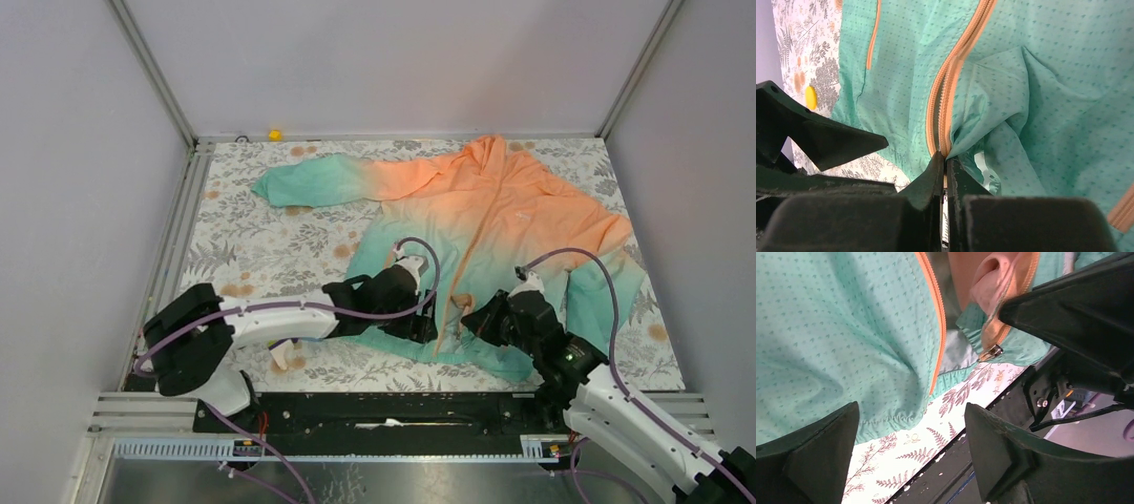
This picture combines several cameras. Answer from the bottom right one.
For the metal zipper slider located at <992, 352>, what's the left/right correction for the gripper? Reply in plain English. Lining my fingers up with the metal zipper slider located at <992, 352> takes a sideways move of 63 millimetres to the right.
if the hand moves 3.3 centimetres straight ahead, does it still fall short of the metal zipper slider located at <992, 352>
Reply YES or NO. YES
